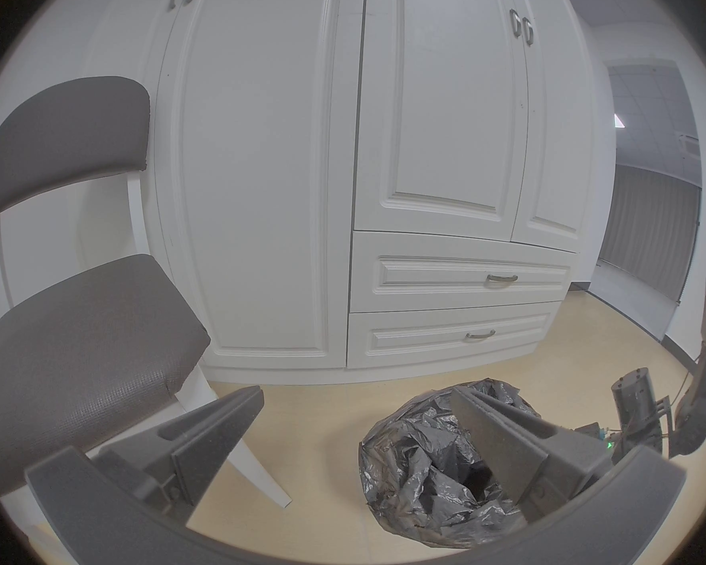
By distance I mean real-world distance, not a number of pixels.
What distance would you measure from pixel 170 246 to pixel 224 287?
0.150 m

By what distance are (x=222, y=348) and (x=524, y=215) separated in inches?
33.12

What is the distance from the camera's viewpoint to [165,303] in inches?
5.41

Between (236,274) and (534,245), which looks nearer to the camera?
(236,274)

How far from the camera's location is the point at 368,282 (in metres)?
0.435

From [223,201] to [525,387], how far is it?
99.0 centimetres

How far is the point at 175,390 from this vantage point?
0.085 m

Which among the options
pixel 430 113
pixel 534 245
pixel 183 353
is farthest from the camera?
pixel 534 245

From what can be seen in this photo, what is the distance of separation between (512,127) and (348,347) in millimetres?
657

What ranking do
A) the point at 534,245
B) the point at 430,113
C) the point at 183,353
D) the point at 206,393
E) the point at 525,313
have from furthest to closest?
the point at 525,313
the point at 534,245
the point at 430,113
the point at 206,393
the point at 183,353

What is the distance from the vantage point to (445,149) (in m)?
0.338

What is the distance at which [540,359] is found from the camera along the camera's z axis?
24.94 inches

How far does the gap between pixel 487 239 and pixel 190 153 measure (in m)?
0.645

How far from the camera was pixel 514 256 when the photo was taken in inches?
17.77

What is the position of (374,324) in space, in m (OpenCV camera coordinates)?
(0.052, 0.099, 0.484)

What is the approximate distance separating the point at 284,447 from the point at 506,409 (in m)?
0.522

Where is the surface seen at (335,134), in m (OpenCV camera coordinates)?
(-0.032, -0.255, 0.312)

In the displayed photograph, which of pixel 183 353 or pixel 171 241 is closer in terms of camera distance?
pixel 183 353

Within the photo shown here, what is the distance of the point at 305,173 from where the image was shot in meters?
0.334

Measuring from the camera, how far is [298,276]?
1.352 ft

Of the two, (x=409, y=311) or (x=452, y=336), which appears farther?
(x=452, y=336)

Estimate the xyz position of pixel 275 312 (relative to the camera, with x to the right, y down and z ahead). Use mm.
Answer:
(-173, 65, 440)

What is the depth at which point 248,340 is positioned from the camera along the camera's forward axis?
18.28 inches
